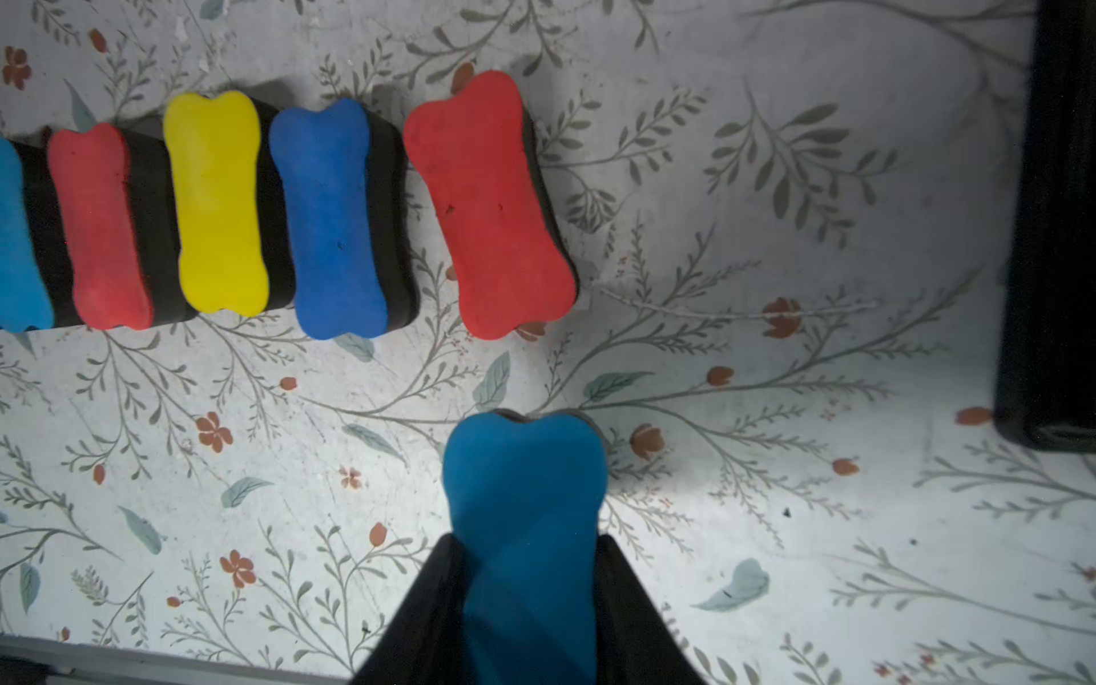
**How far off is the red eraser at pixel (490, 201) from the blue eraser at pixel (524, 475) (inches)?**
Approximately 2.9in.

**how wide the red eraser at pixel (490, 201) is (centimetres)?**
Approximately 3.3cm.

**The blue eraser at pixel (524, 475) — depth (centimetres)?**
Approximately 8.4cm.

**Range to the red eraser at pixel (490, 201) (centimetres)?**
Approximately 11.5cm.

